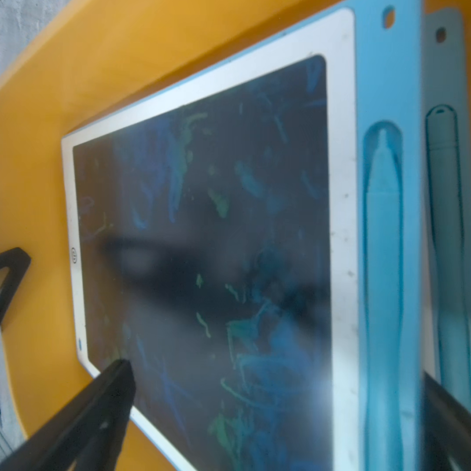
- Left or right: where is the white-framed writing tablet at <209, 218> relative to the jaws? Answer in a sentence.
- In the photo, the white-framed writing tablet at <209, 218> is found to the left of the gripper.
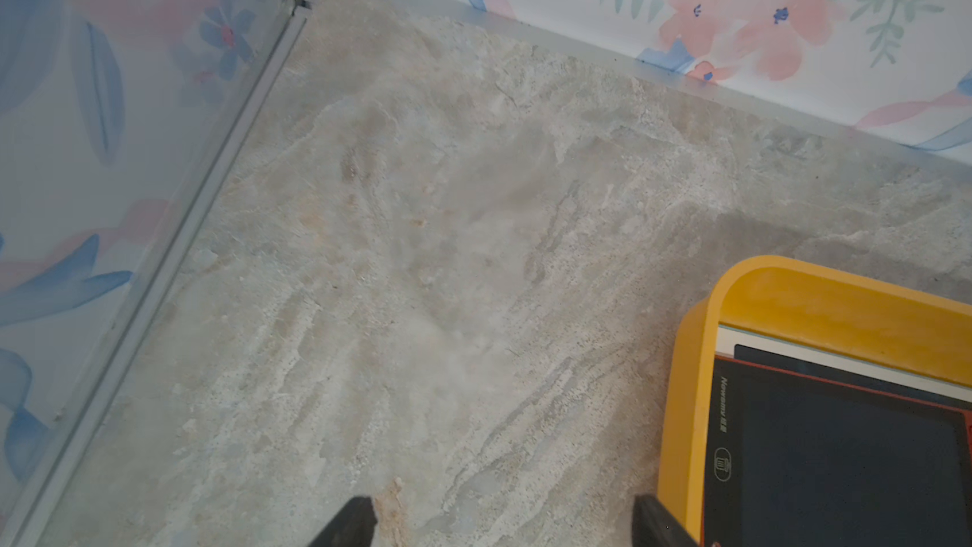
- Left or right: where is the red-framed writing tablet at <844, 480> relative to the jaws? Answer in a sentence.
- In the photo, the red-framed writing tablet at <844, 480> is found to the right of the gripper.
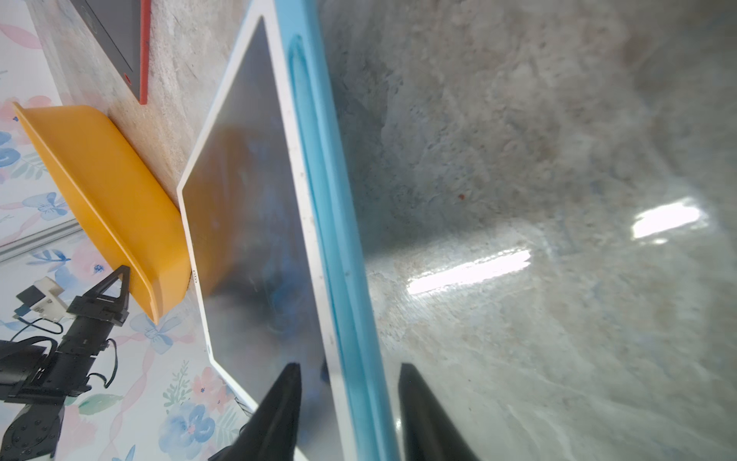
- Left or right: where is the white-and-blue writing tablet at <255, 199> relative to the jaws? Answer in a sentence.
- In the photo, the white-and-blue writing tablet at <255, 199> is found to the left of the gripper.
